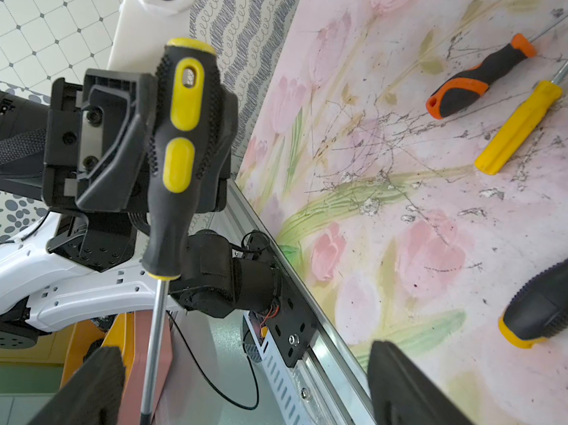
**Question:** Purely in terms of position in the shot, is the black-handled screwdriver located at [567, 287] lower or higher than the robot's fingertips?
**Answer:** higher

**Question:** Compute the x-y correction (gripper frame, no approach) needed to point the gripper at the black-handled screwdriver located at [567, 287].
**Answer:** right 18.4 cm; down 5.3 cm

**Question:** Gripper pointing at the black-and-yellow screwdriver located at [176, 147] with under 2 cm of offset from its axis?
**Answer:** no

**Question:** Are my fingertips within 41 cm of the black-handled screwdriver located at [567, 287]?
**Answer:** yes

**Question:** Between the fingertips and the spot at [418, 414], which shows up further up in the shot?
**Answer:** the fingertips

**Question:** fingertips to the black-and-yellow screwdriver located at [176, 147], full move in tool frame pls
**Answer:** left 2.3 cm; up 4.2 cm; forward 4.7 cm

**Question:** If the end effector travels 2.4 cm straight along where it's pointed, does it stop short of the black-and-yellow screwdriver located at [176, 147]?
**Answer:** yes

